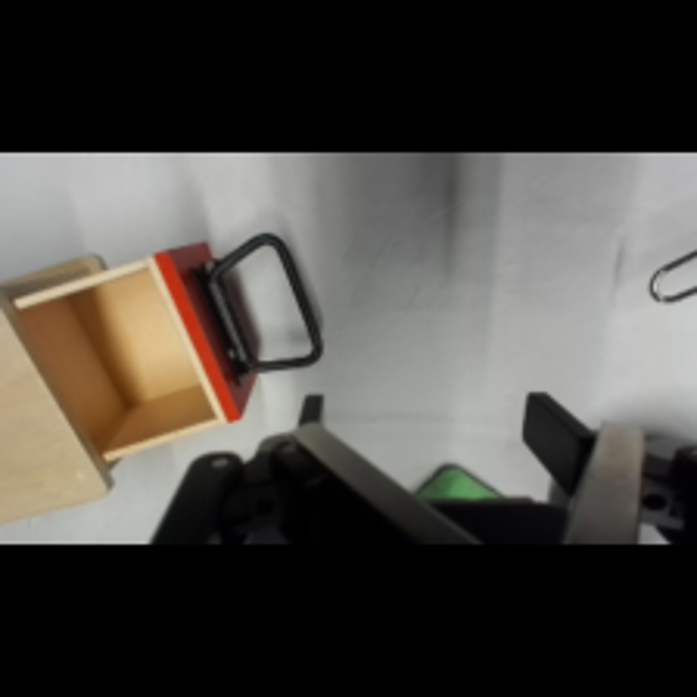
Where along the depth axis is the point at (371, 300), counting from the camera? I need it in centimetres.
Around 31.1 cm.
Where along the depth axis is the point at (281, 175), counting from the camera? I need it in centimetres.
Around 28.4 cm.
Where along the depth axis is the point at (614, 480), counting from the camera? I need it in centimetres.
Around 8.6 cm.
Where along the depth axis is the point at (493, 200), counting from the camera? I need it in centimetres.
Around 28.6 cm.
Where along the depth axis is the point at (387, 275), counting from the camera? I need it in centimetres.
Around 30.5 cm.
Where along the depth axis is the point at (231, 378), counting from the camera? I need it in centimetres.
Around 26.6 cm.
What's the as-the-crow-flies distance from the point at (387, 275) to the point at (493, 200)? I need it in centimetres.
~9.7 cm
